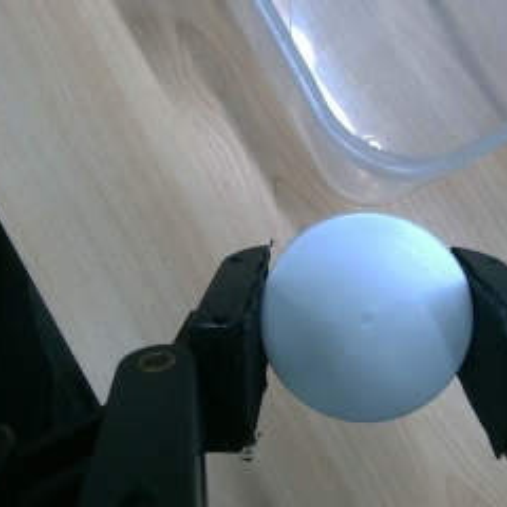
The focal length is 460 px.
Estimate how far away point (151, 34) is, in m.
0.24
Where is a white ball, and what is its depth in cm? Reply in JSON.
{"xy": [366, 298], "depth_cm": 8.4}
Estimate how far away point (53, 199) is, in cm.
23.5
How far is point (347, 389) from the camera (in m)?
0.08
